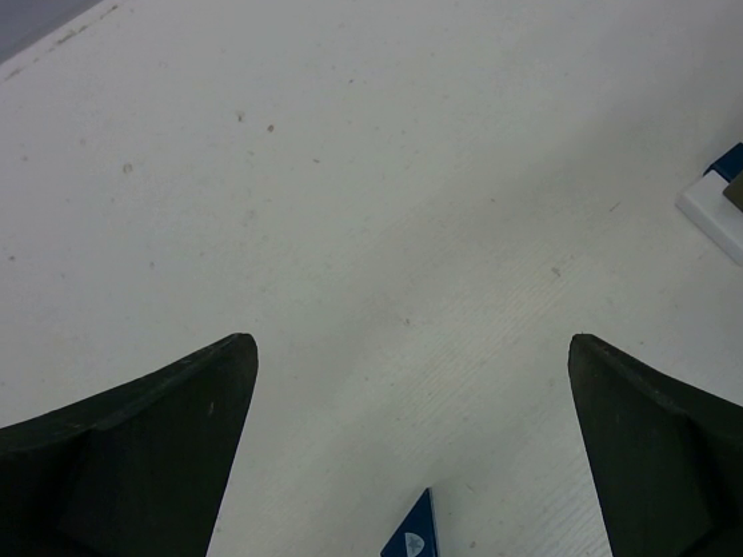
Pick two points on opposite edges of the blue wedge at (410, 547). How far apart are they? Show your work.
Actual size: about 2.9 cm
Endpoints: (380, 551), (437, 544)
Size in the image = sqrt((437 - 380)^2 + (551 - 544)^2) = 57 px
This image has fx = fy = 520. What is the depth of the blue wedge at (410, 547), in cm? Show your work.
Distance = focal length * actual size / size in the image = 520 * 2.9 / 57 = 26.5 cm
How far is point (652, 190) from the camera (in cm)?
35.6
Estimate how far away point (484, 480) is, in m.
0.298
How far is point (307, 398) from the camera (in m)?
0.317
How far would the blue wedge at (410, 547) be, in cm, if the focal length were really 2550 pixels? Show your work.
Distance = focal length * actual size / size in the image = 2550 * 2.9 / 57 = 129.7 cm
